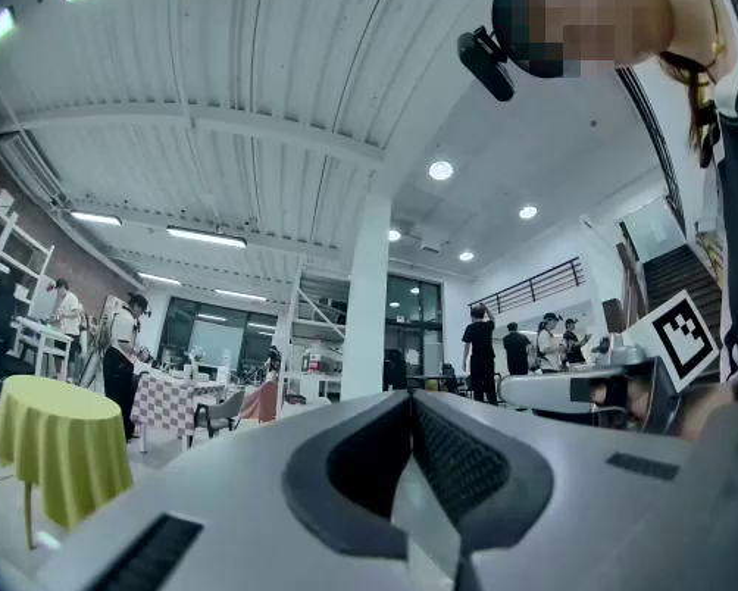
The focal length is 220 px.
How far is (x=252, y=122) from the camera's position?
56.49 inches

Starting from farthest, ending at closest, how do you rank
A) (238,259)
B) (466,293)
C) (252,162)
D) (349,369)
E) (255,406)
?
1. (466,293)
2. (238,259)
3. (255,406)
4. (252,162)
5. (349,369)

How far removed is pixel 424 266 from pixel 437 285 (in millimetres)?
880

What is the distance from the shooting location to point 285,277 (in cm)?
476.2

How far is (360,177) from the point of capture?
84.19 inches

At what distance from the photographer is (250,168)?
2051mm

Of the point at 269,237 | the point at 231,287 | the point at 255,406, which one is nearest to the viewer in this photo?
the point at 255,406

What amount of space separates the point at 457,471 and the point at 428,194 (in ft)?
19.241

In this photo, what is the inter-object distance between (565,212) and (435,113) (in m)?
6.438

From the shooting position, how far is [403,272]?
7.501 m

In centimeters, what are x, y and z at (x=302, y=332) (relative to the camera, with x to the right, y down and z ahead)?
(-69.0, 38.5, 228.7)

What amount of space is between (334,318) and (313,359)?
0.380 m

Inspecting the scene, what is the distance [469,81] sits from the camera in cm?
102.0

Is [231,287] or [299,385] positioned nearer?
[231,287]

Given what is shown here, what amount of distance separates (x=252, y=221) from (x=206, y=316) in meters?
3.484

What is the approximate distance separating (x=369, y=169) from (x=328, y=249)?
1.671m

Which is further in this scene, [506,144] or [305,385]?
[305,385]

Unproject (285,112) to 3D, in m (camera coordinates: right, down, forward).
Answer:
(-0.732, -1.470, 1.482)

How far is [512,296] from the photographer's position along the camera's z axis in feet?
21.248

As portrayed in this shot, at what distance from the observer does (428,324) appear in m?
7.505

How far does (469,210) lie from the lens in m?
5.448

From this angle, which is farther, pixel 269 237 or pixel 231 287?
pixel 231 287

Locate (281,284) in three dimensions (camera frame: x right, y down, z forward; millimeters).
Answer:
(-2003, -240, 5043)
